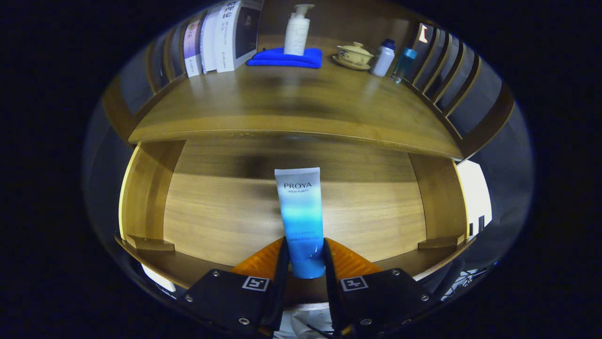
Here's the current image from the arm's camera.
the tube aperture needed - 3 centimetres.
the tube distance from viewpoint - 12 centimetres.
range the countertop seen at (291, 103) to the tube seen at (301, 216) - 13 centimetres.
